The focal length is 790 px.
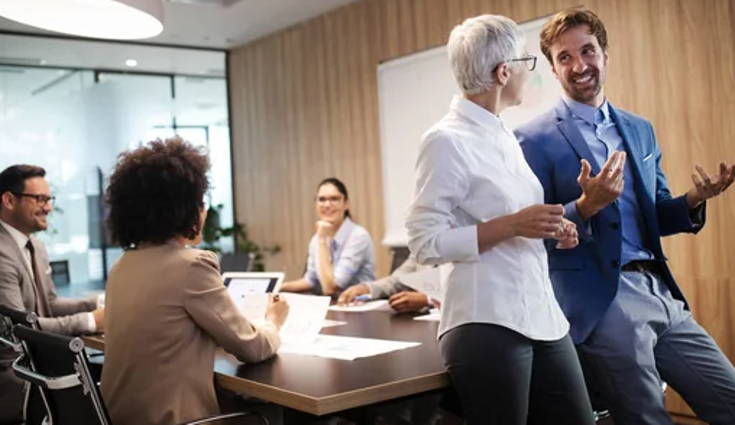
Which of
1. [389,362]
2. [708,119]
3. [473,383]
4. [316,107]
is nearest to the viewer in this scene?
[473,383]

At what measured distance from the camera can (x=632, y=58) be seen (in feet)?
15.7

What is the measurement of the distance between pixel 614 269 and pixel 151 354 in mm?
1341

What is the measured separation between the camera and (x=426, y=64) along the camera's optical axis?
6.27 metres

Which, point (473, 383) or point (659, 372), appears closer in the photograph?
point (473, 383)

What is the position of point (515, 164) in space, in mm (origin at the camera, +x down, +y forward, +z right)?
(-134, 2199, 411)

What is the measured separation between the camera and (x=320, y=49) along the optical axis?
7.49 m

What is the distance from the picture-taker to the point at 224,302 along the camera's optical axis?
228cm

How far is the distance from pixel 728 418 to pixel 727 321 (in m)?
2.43

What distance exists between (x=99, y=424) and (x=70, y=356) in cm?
21

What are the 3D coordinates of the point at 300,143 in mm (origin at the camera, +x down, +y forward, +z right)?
(-679, 7853, -664)

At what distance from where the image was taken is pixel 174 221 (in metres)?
2.34

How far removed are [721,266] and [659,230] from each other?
2.24 meters

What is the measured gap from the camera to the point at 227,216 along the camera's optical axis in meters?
8.84

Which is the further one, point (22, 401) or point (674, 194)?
point (674, 194)

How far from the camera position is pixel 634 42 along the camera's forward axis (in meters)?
4.79

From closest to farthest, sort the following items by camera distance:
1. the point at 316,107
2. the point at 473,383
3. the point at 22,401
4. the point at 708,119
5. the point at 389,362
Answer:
the point at 473,383 < the point at 389,362 < the point at 22,401 < the point at 708,119 < the point at 316,107

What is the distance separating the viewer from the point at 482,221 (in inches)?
82.9

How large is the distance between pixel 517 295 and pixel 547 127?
711mm

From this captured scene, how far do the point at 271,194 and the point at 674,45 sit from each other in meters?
4.73

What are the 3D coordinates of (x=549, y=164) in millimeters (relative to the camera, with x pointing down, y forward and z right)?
(-151, 2476, 567)

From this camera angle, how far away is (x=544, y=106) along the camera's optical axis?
533cm

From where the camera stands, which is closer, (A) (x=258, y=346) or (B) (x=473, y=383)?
(B) (x=473, y=383)
